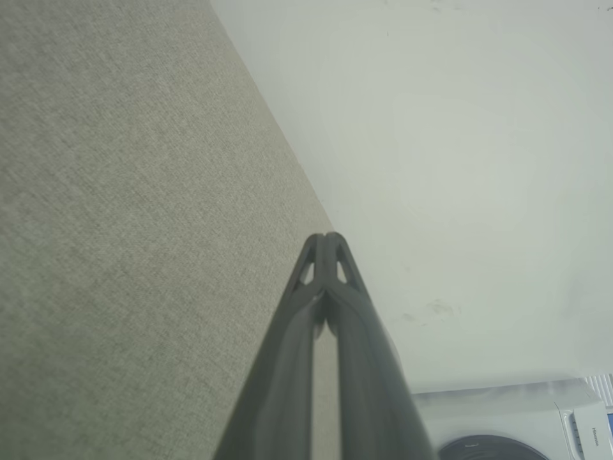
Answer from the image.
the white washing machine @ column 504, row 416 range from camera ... 105.3 cm.
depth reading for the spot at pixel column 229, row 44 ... 35.0 cm.
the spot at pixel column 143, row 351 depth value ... 16.8 cm.
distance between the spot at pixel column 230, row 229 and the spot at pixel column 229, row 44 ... 23.0 cm.
